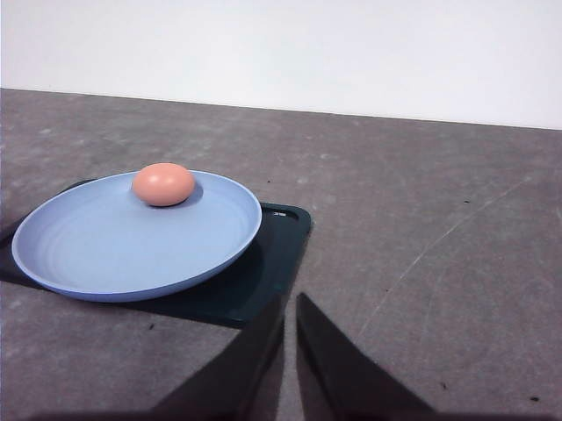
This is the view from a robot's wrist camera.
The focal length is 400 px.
The direct distance between the surface at x=320, y=214 and the surface at x=391, y=13 works out to 39.2 centimeters.
Taking depth into account, the surface at x=324, y=58 and the surface at x=216, y=279 are 48.4 centimeters apart.
The camera sees the surface at x=160, y=319 at a depth of 28.5 centimeters.
